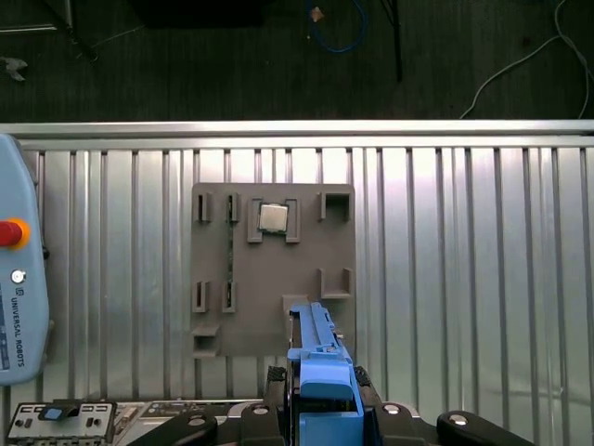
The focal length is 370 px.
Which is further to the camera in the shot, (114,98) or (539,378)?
(114,98)

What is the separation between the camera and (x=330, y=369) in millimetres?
122

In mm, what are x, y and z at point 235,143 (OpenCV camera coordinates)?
(-80, -108, 474)

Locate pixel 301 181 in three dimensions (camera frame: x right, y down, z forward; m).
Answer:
(0.005, -0.059, 0.475)

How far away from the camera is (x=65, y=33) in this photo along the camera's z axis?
1131 millimetres

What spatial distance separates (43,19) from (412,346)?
62.79 inches

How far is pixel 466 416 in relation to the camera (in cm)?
10.6

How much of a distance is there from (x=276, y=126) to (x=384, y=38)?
1.07 m

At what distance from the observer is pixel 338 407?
4.71 inches

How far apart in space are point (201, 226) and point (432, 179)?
30.5cm

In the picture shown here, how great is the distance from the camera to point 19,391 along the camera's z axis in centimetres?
45.4

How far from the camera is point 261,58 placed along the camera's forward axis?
4.289ft

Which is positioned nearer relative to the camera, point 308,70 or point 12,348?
point 12,348

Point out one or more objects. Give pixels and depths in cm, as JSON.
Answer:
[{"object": "grey slotted tray", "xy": [269, 279], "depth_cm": 45.9}]

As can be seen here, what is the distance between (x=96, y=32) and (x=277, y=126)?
1.21 m

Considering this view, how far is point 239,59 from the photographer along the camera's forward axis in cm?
130.5

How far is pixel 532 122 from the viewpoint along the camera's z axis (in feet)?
1.60

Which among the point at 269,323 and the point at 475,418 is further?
the point at 269,323
